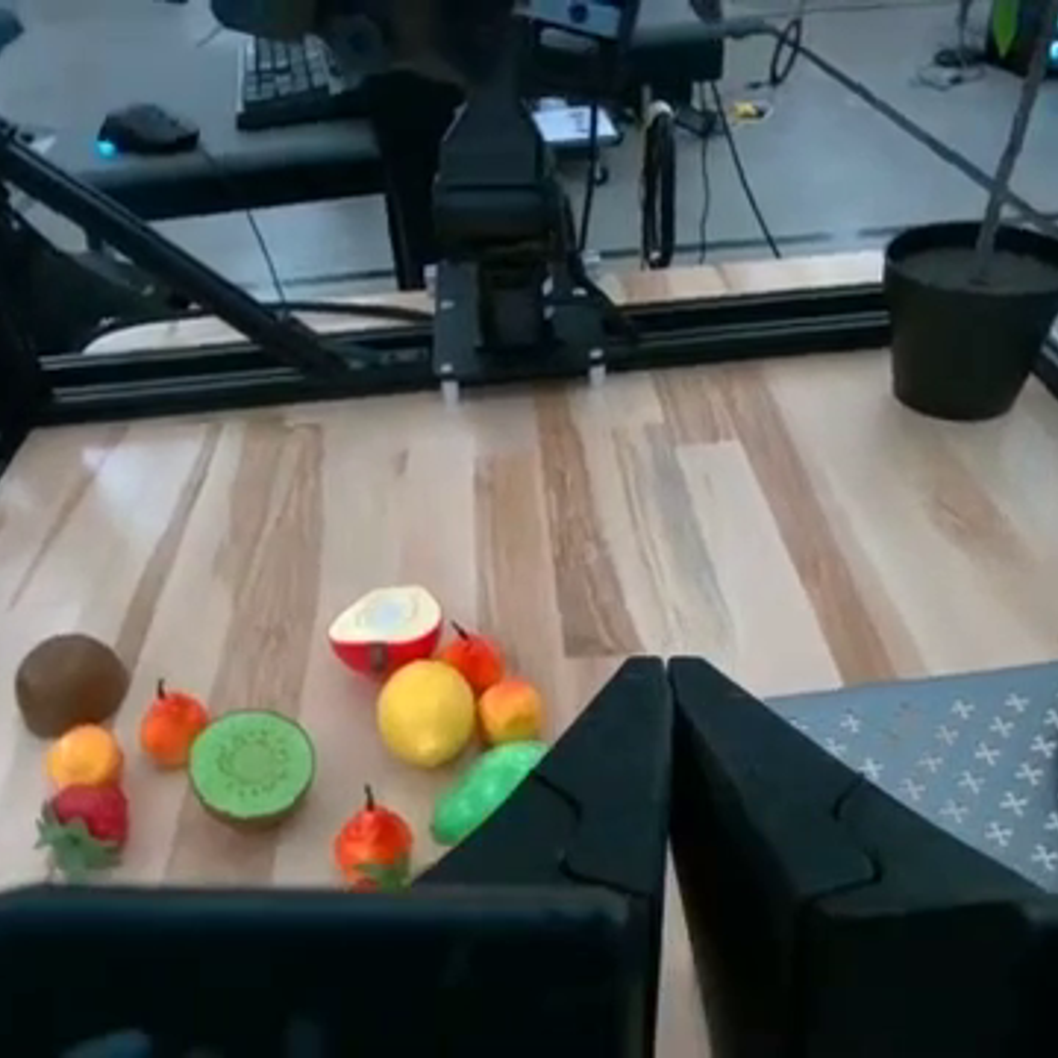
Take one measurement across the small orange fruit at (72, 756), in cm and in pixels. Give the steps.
Physical size: about 3.0 cm
Opposite edges: (44, 759), (117, 752)
Apparent size = sqrt((117 - 44)^2 + (759 - 752)^2) = 73 px
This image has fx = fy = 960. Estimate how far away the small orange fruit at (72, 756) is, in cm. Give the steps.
Distance = focal length * physical size / apparent size = 960 * 3.0 / 73 = 39.5 cm
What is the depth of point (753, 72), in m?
4.794
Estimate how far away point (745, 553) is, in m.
0.543
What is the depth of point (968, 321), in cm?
58.9
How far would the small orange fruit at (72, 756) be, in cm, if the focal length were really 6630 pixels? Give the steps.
Distance = focal length * physical size / apparent size = 6630 * 3.0 / 73 = 272.5 cm
